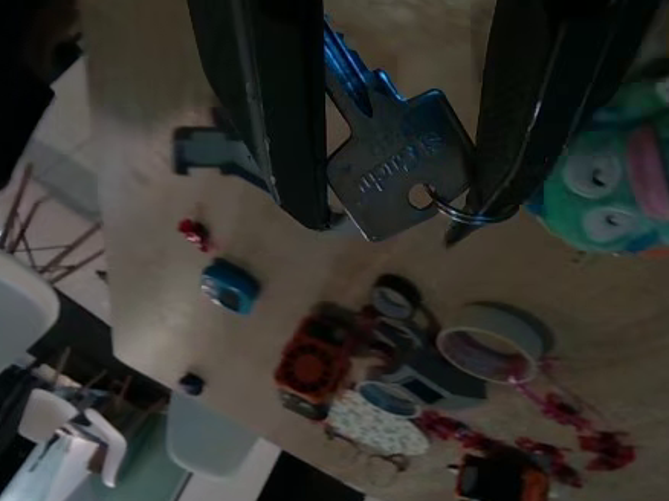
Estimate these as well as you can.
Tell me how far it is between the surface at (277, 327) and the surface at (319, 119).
Approx. 59.9cm.
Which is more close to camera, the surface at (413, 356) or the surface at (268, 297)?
The surface at (413, 356).
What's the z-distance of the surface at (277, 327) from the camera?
Approx. 66.9cm.
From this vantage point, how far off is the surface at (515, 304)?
Approx. 45.2cm.
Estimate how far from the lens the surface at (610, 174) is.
Approx. 27.2cm.
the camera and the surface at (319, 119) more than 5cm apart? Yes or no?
Yes.
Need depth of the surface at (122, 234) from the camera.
Approx. 64.6cm.
